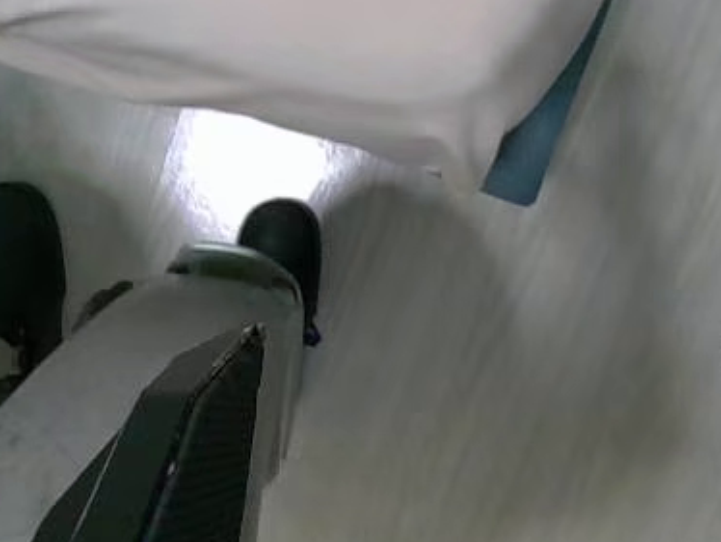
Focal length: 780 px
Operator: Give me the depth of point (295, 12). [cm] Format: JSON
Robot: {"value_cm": 25.9}
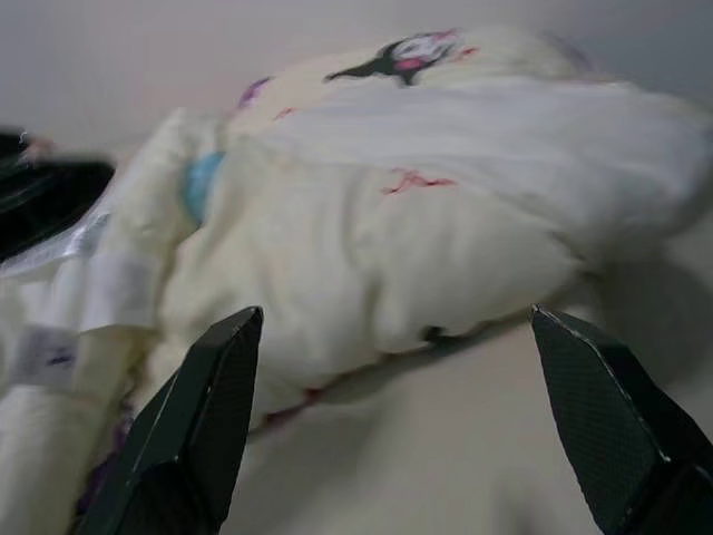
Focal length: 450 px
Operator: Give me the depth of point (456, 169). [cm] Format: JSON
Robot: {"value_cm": 32.6}
